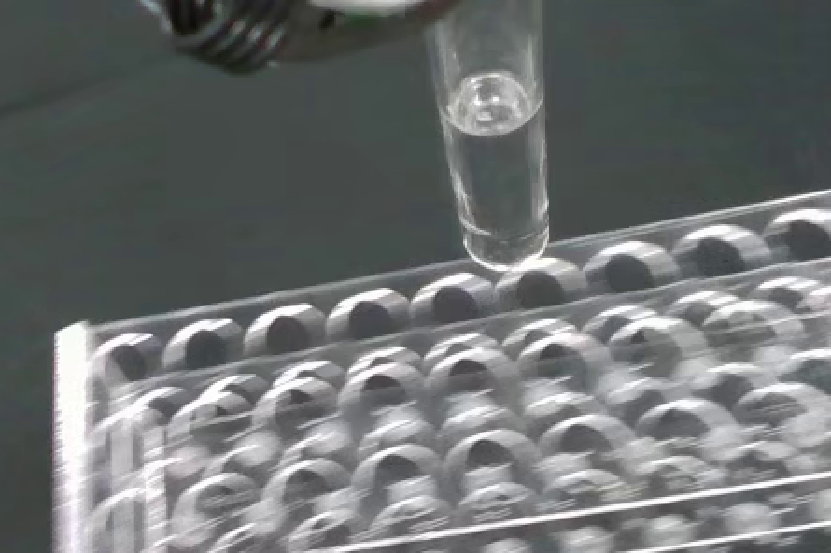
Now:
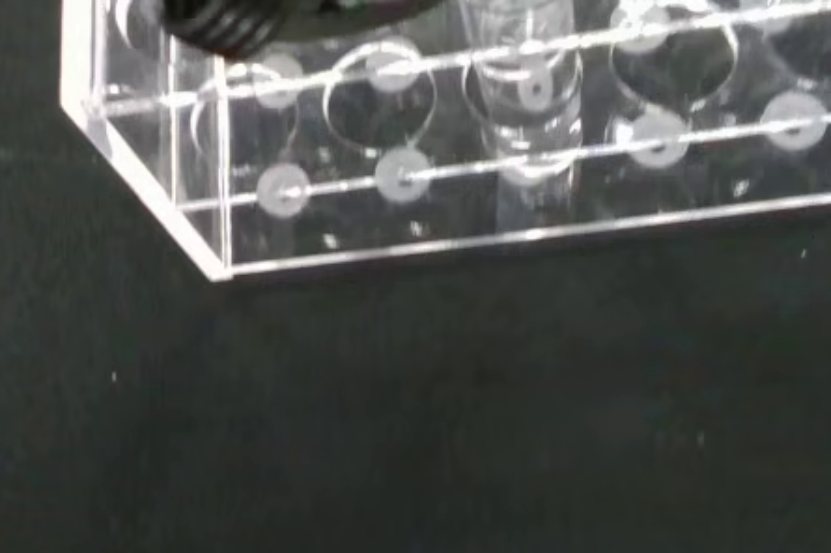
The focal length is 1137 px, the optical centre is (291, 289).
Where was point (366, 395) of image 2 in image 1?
out of view
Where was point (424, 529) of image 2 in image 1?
out of view
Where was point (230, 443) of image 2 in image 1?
out of view
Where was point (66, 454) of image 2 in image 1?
out of view
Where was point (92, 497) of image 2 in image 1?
out of view
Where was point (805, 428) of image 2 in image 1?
out of view
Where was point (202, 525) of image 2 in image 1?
out of view
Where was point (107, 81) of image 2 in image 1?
out of view
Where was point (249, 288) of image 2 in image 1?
out of view
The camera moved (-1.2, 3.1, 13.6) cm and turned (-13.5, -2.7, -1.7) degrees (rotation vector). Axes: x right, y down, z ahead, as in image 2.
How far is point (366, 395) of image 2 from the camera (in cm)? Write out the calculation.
In image 1: out of view, so can't triangulate
Depth by eye ≈ 21.2 cm
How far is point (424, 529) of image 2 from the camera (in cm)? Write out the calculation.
In image 1: out of view, so can't triangulate
Depth by eye ≈ 20.1 cm
